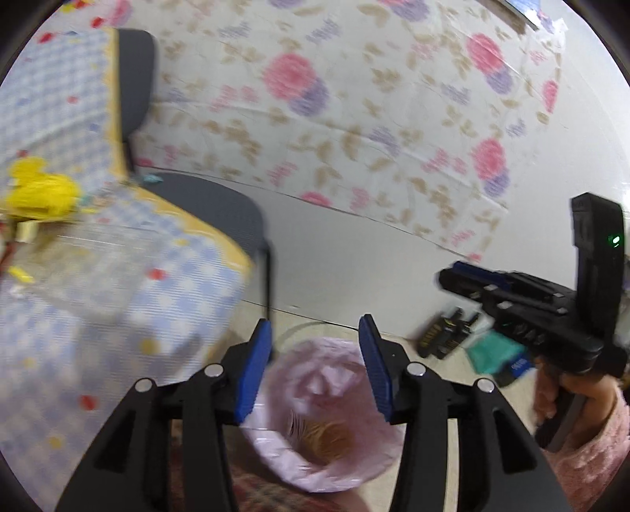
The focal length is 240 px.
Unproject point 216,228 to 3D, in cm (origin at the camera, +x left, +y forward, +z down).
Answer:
(12.4, 28.7, -4.8)

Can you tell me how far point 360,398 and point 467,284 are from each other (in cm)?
39.6

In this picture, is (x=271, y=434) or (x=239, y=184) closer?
(x=271, y=434)

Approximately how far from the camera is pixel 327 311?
2.614ft

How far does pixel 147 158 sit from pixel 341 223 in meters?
0.572

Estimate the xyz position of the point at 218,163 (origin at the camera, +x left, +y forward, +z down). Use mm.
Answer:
(233, 520, -250)

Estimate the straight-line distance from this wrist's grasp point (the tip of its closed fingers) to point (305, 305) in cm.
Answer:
66.6

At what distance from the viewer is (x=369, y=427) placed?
0.407 m

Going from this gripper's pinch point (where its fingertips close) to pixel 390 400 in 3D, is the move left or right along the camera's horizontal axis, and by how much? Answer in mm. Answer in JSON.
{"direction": "right", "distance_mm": 24}

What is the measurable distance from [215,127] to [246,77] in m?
0.139

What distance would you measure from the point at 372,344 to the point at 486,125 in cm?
59.9

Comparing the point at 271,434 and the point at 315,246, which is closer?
the point at 271,434

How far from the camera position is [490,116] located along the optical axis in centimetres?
37.2

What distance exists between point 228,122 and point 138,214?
1.042 ft

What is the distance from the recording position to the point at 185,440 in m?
0.044

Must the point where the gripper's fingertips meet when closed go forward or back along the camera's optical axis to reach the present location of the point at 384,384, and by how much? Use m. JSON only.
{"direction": "back", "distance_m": 0.059}

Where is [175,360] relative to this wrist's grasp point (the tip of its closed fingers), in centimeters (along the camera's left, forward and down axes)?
(12.5, 5.0, 5.0)

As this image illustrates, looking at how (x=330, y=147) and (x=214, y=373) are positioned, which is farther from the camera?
(x=330, y=147)

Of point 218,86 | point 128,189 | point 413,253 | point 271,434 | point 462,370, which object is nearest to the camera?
point 271,434

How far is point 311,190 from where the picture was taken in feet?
1.804

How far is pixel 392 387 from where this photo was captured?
0.069m

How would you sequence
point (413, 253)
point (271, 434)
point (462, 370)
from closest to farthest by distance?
point (271, 434) → point (413, 253) → point (462, 370)

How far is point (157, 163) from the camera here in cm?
51.9

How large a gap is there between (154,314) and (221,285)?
0.079m

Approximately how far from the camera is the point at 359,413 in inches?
17.06

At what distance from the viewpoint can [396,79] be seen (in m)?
0.371

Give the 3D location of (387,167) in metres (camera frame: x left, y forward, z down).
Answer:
(-0.163, 0.497, -0.221)
